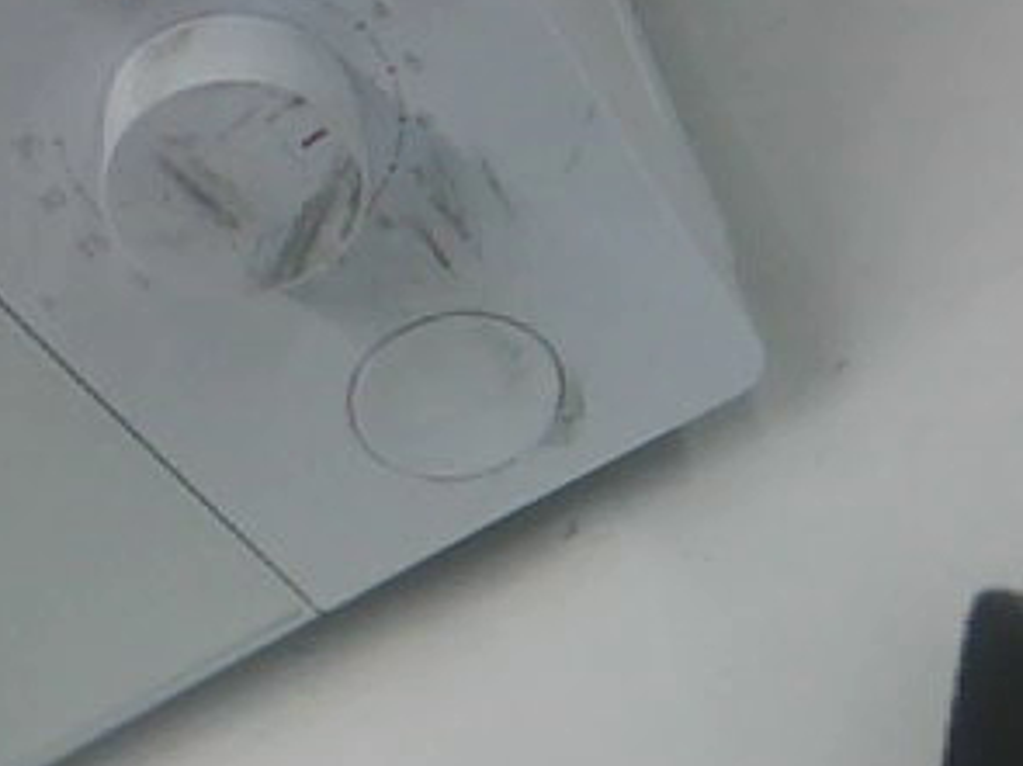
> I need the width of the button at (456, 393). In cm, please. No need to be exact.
4 centimetres
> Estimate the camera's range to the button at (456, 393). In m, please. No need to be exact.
0.28 metres
